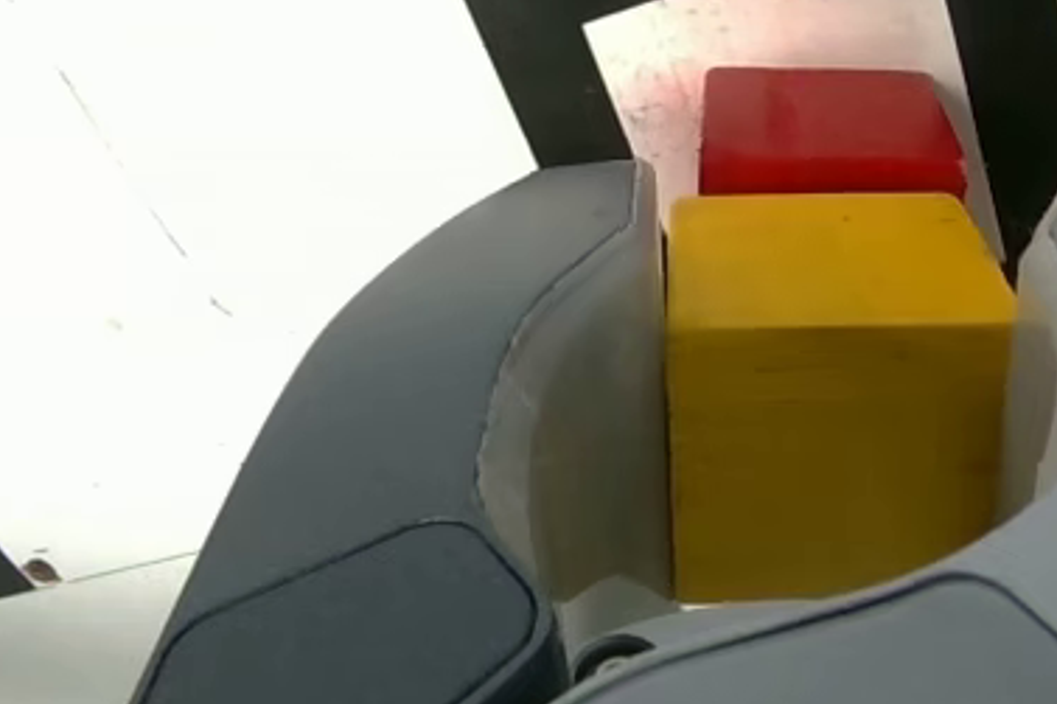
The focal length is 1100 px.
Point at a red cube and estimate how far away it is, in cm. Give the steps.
Location: (792, 130)
Endpoints: (702, 131), (955, 134)
Apparent size = √((955 - 702)² + (134 - 131)²) = 253 px
Actual size ≈ 3.9 cm
Depth = focal length · actual size / apparent size = 1100 · 3.9 / 253 = 17.0 cm
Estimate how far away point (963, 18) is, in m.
0.189
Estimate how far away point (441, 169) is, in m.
0.210
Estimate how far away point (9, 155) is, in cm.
21.4
